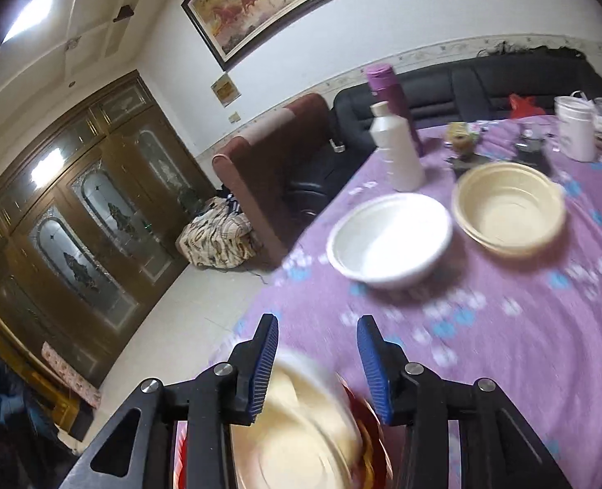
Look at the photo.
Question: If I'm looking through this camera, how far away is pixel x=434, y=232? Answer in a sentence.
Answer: The camera's distance to pixel x=434, y=232 comes out to 26.3 cm.

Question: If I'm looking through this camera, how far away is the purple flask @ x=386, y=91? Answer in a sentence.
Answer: The camera's distance to the purple flask @ x=386, y=91 comes out to 42.7 cm.

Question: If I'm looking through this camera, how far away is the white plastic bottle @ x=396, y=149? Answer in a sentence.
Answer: The camera's distance to the white plastic bottle @ x=396, y=149 comes out to 37.5 cm.

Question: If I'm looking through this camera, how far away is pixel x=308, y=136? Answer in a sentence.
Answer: The camera's distance to pixel x=308, y=136 comes out to 156.6 cm.

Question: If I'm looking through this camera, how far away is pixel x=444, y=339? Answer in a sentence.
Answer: The camera's distance to pixel x=444, y=339 comes out to 20.0 cm.

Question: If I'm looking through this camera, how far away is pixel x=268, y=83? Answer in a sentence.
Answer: The camera's distance to pixel x=268, y=83 comes out to 184.8 cm.

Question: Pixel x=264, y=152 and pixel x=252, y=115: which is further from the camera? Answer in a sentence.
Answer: In this photo, of pixel x=264, y=152 and pixel x=252, y=115, the more distant one is pixel x=252, y=115.

